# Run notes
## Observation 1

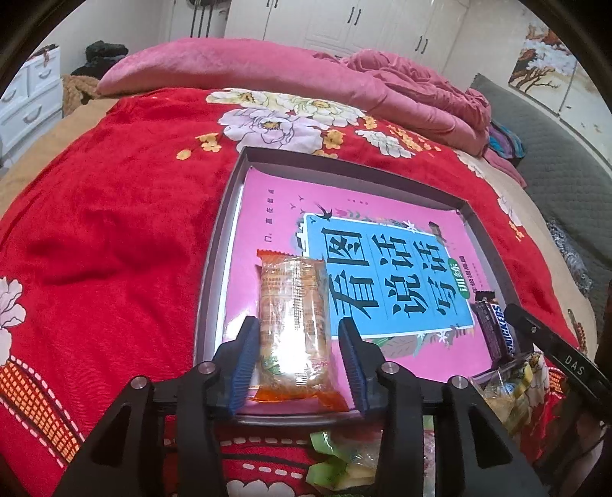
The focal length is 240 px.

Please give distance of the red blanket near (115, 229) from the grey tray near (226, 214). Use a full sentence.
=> A string stretched from the red blanket near (115, 229) to the grey tray near (226, 214) would measure 9.9cm.
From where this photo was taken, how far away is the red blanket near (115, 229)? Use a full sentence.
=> The depth of the red blanket near (115, 229) is 14.8cm.
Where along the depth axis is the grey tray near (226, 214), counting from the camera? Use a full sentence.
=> The grey tray near (226, 214) has a depth from the camera of 16.9cm.
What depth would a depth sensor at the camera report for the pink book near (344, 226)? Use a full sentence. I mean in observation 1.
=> From where the picture was taken, the pink book near (344, 226) is about 21.6cm away.
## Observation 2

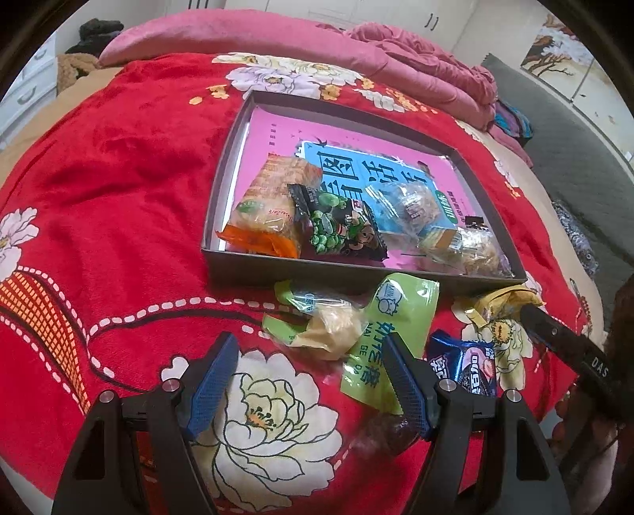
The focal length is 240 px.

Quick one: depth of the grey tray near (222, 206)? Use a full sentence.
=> The grey tray near (222, 206) appears at a camera distance of 15.3cm.
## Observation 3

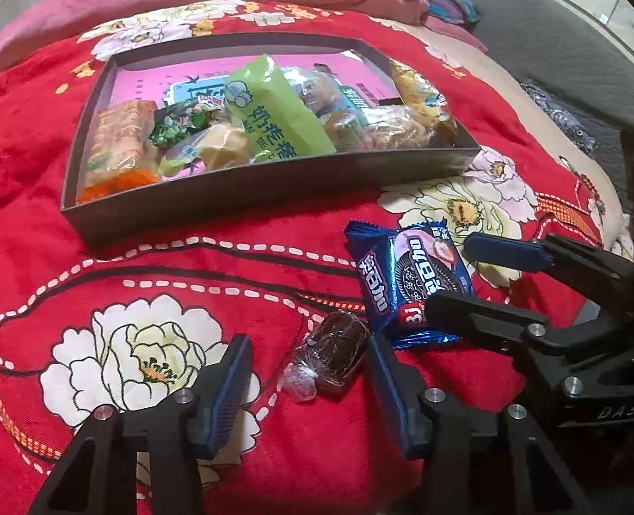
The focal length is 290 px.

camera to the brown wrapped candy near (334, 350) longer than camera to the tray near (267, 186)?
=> Nope.
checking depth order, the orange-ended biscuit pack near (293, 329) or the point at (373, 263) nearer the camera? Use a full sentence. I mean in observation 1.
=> Out of the orange-ended biscuit pack near (293, 329) and the point at (373, 263), closest to the camera is the orange-ended biscuit pack near (293, 329).
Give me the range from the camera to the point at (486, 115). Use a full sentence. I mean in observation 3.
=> The point at (486, 115) lies at roughly 32.4cm from the camera.
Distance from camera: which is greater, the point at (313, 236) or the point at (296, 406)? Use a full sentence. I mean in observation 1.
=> Checking the point at (313, 236) against the point at (296, 406), the farther from the camera turns out to be the point at (313, 236).
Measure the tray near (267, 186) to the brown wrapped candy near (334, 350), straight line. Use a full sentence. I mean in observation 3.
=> In the real scene, the tray near (267, 186) and the brown wrapped candy near (334, 350) are separated by 9.1cm, point to point.
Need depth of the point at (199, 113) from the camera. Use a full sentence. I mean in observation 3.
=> The camera's distance to the point at (199, 113) comes out to 15.2cm.
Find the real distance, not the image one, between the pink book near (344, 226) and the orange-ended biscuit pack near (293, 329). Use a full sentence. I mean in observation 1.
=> The real-world distance between the pink book near (344, 226) and the orange-ended biscuit pack near (293, 329) is approximately 12.6cm.
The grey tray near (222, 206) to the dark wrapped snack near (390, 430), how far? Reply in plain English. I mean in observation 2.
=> Straight-line distance, the grey tray near (222, 206) to the dark wrapped snack near (390, 430): 17.3cm.
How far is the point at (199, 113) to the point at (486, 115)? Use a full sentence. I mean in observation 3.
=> Measured point to point, the point at (199, 113) and the point at (486, 115) are 38.1cm apart.
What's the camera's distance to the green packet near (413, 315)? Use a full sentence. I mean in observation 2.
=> The estimated depth of the green packet near (413, 315) from the camera is 12.3cm.
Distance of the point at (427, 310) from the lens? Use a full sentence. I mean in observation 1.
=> The range from the camera to the point at (427, 310) is 18.0cm.
